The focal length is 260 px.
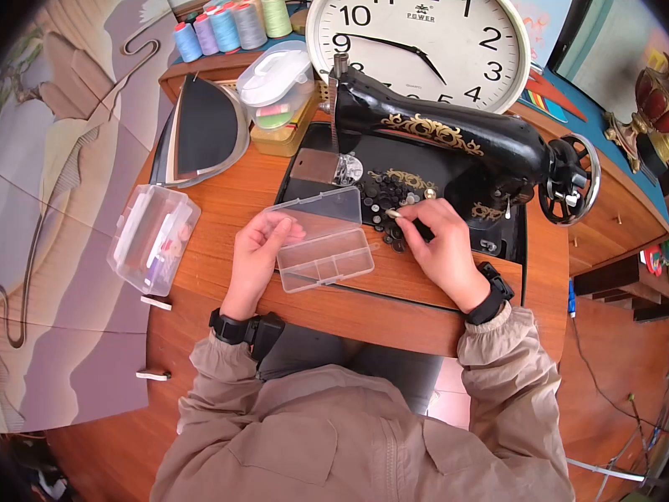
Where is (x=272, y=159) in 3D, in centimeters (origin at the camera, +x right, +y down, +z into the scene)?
(-10.7, -15.8, 41.5)

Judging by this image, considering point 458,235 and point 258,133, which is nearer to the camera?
point 458,235

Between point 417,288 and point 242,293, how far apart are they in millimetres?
238

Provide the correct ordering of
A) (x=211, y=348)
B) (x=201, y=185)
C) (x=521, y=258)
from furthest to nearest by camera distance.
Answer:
(x=201, y=185)
(x=521, y=258)
(x=211, y=348)

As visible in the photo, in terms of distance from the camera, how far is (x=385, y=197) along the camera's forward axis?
38.8 cm

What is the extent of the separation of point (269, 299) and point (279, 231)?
0.326 feet

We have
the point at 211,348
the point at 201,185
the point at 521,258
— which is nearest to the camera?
the point at 211,348

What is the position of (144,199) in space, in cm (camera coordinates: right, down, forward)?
(-33.8, -9.4, 36.1)

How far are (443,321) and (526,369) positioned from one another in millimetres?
145

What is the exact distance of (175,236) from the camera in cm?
37.6

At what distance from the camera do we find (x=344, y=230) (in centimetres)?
37.0

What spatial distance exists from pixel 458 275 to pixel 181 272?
412mm

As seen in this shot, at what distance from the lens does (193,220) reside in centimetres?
39.4

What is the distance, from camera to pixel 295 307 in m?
0.349

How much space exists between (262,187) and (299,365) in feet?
1.224

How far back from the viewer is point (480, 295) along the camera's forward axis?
0.914 feet

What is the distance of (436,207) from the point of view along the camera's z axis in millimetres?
289

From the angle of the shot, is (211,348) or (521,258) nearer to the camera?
(211,348)

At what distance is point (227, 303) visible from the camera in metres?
0.309

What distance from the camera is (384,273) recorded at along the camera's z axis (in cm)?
36.2

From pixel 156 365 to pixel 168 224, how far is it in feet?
3.815

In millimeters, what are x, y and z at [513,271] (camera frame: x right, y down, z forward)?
(293, 32, 349)
